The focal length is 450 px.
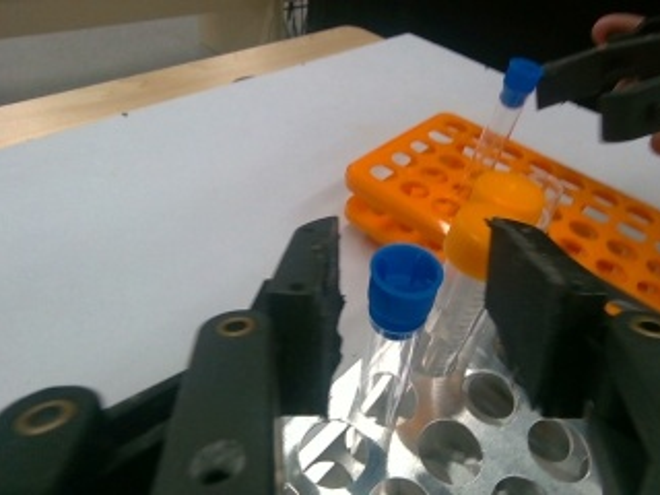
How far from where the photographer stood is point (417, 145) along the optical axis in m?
0.30

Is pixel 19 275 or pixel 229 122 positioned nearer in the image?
pixel 19 275

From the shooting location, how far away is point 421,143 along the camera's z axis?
303mm

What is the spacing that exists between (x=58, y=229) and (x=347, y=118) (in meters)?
0.25

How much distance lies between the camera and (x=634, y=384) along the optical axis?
2.17 inches

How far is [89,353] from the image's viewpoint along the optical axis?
221 millimetres

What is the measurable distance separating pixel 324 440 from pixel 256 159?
10.41 inches

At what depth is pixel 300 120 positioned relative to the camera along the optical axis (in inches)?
15.95

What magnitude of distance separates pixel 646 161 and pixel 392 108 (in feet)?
0.82

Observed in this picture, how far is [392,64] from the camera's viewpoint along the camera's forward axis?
1.704 ft

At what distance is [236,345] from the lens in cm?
6.8

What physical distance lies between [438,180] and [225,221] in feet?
0.46

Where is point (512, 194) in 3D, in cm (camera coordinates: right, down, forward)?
(5.0, -1.4, 11.9)

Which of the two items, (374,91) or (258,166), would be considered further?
(374,91)

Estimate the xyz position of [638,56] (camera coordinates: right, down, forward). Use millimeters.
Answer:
(177, -110, 241)

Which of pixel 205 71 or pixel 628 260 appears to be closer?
pixel 628 260

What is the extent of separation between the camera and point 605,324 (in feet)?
0.22
